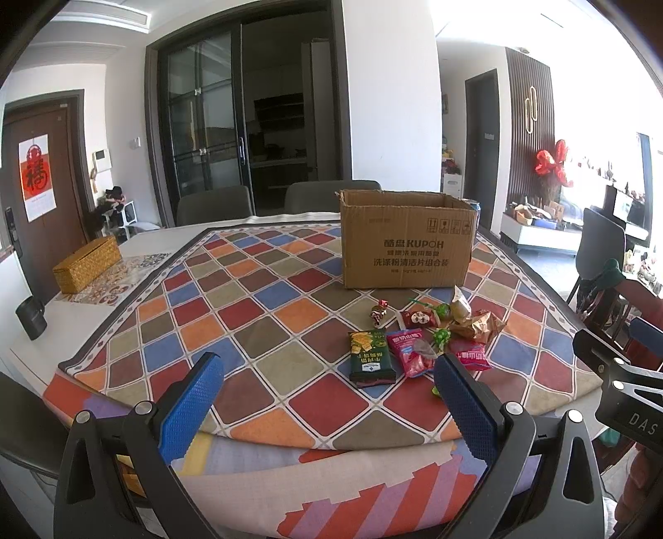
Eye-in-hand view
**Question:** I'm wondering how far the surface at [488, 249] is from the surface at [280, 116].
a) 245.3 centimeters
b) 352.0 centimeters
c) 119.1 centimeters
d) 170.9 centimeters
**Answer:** b)

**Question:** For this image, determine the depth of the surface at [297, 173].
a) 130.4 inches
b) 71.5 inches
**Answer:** a)

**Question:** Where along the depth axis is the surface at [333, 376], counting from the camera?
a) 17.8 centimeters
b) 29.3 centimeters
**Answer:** b)

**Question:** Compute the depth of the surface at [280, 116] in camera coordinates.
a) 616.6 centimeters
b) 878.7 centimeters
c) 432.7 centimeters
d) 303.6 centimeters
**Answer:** d)

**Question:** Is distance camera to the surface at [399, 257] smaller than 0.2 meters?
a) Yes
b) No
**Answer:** b)

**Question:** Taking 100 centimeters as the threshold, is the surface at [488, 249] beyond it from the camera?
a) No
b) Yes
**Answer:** a)

